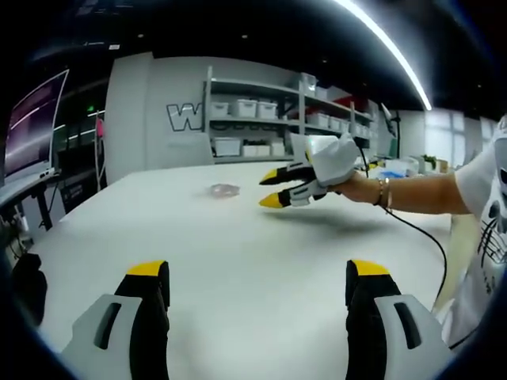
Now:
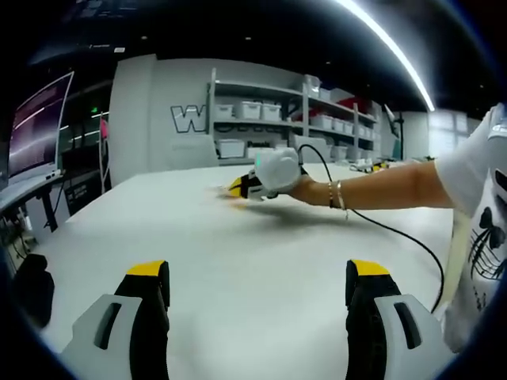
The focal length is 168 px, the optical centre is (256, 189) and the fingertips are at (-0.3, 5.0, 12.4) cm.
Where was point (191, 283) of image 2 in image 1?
[190, 282]
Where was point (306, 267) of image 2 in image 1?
[306, 270]
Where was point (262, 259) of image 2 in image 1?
[260, 261]
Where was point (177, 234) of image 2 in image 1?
[173, 235]
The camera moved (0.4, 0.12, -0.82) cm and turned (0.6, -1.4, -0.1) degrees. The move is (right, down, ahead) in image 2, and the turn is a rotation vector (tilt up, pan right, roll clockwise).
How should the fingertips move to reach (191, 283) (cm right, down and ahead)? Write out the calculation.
In image 1: (190, 282)
Lens distortion: too large to triangulate
Estimated depth ≈ 15.2 cm
Right of the camera ≈ -7.1 cm
Down from the camera ≈ 10.2 cm
From the fingertips = (right, down, depth) − fingertips = (-7.1, 10.2, 15.2) − (-0.3, 5.0, 12.4) = (-6.8, 5.2, 2.8) cm
Is that point where the fingertips would close? no
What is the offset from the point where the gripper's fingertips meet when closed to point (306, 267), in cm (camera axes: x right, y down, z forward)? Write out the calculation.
In image 1: (306, 270)
Lens distortion: too large to triangulate
Estimated depth ≈ 18.2 cm
Right of the camera ≈ 6.1 cm
Down from the camera ≈ 9.5 cm
From the fingertips = (right, down, depth) − fingertips = (6.1, 9.5, 18.2) − (-0.3, 5.0, 12.4) = (6.4, 4.5, 5.8) cm
Is that point where the fingertips would close? no
